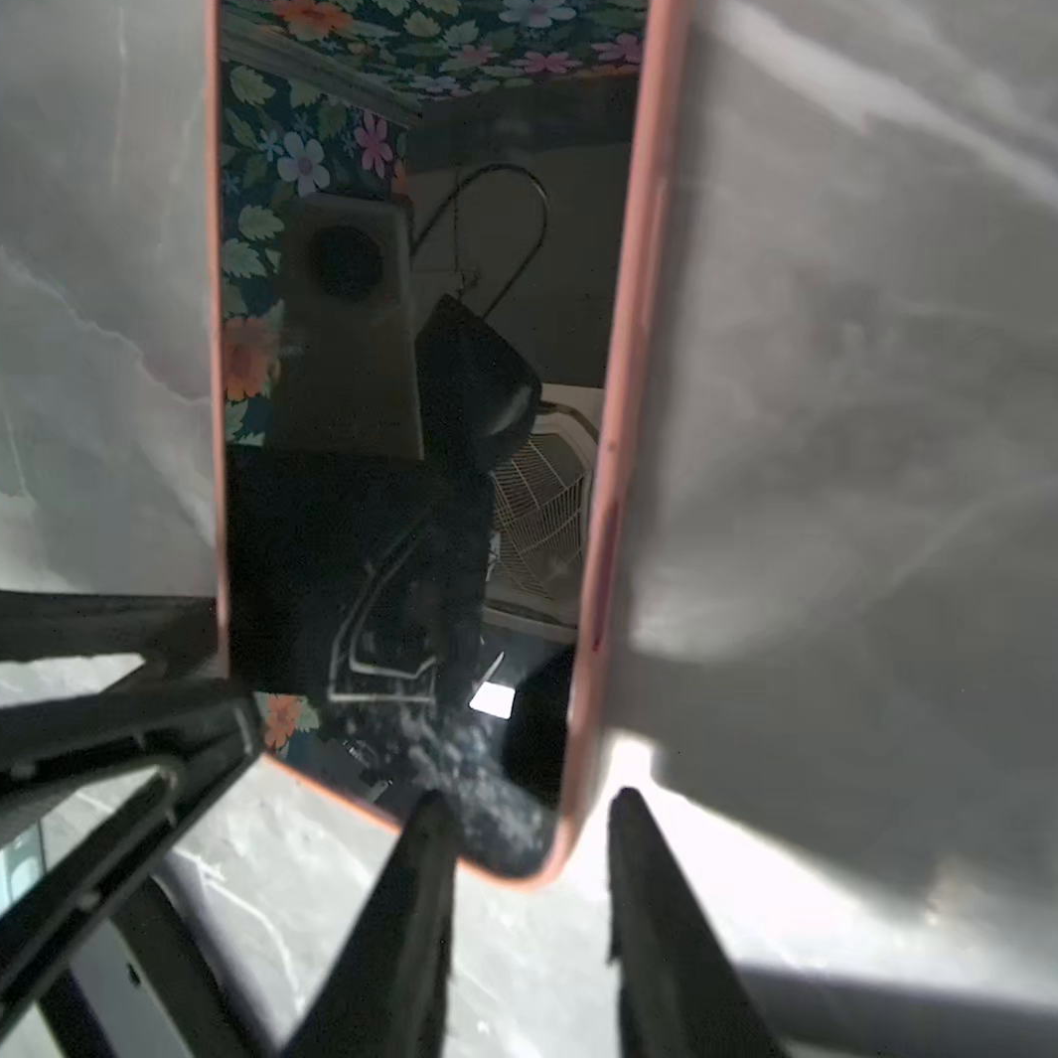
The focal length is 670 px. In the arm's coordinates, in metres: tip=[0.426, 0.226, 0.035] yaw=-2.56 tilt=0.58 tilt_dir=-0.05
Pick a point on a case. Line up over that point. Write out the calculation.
Case: at (646, 279)
Spot straight below the gripper: (549, 772)
Offset right in the picture ~ 0.013 m
Offset up in the picture ~ 0.071 m
Picture right, in the arm's axes = (cos(yaw), sin(yaw)) = (cos(-2.56), sin(-2.56)) = (-0.836, -0.549)
Picture up, in the arm's axes = (-sin(yaw), cos(yaw)) = (0.549, -0.836)
Move = offset right * picture right + offset up * picture up = 0.013 * (-0.836, -0.549) + 0.071 * (0.549, -0.836) = (0.028, -0.066) m
Target = tip + move = (0.426, 0.226) + (0.028, -0.066) = (0.454, 0.160) m
Length of the move = sqrt(0.028**2 + (-0.066)**2) = 0.072 m
Lined up already (within 0.02 m)? 0.072 >= 0.02, so no
